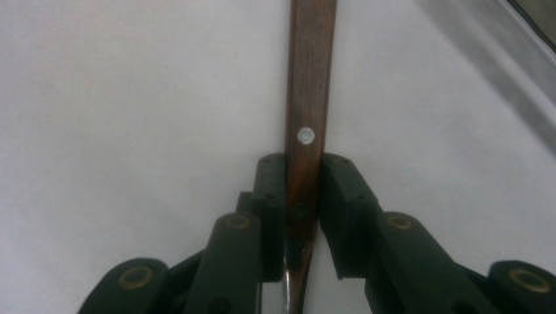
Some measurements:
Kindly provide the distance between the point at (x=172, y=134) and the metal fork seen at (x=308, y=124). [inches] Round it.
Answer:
2 in.
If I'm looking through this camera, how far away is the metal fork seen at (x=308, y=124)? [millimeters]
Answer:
86 mm.
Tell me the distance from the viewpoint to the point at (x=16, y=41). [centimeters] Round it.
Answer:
11 cm.
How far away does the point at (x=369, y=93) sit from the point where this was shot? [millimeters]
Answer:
108 mm.
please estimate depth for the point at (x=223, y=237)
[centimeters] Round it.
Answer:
6 cm.
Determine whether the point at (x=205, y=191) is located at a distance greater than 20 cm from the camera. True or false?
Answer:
False.
